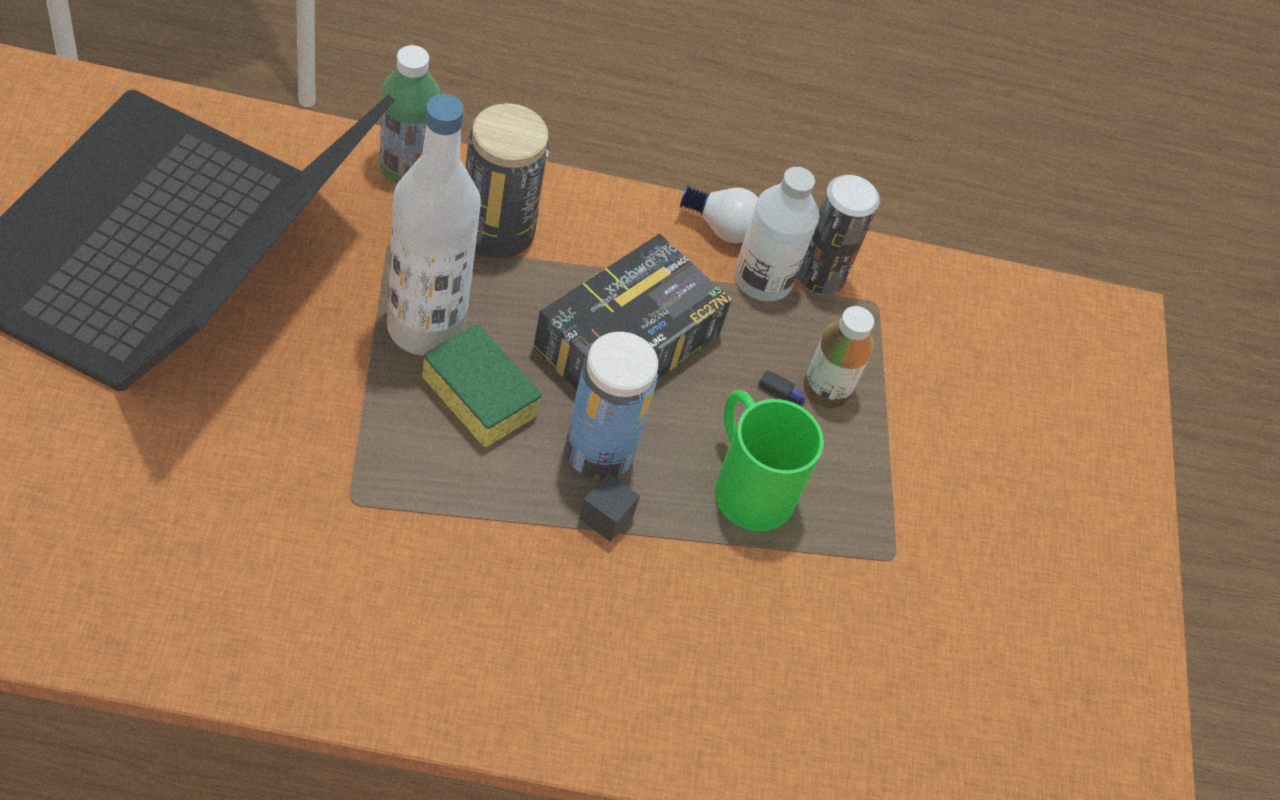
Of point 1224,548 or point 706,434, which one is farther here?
point 1224,548

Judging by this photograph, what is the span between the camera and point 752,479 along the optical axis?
1431 mm

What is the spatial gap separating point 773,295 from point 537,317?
0.24m

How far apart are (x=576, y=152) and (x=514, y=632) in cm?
146.7

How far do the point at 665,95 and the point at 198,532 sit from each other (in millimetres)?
1633

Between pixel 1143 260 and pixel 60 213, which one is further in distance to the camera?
pixel 1143 260

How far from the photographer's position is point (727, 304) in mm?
1566

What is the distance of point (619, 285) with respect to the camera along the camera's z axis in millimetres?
1551

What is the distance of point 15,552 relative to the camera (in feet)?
4.49

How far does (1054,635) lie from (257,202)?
34.50 inches

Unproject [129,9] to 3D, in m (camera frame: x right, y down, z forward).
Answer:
(-0.871, -0.667, 2.746)

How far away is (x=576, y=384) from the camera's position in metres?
1.54

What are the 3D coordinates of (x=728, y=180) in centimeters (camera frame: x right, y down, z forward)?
(15.1, -37.5, 275.0)

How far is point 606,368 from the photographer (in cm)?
138.1

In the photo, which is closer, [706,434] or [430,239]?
[430,239]

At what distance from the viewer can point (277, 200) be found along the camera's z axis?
1.59 m

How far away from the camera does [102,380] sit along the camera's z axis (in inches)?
57.67
